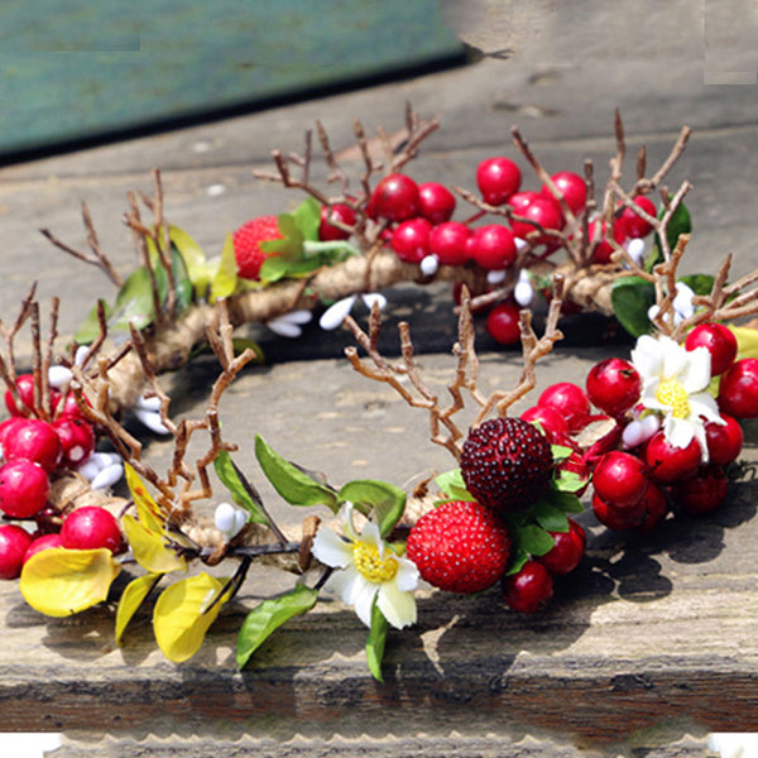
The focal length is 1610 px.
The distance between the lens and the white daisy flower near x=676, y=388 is 33 centimeters.
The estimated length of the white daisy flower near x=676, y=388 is 3 centimeters.
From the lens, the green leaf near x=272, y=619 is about 32 centimeters away.
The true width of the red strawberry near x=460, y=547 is 2 centimeters.
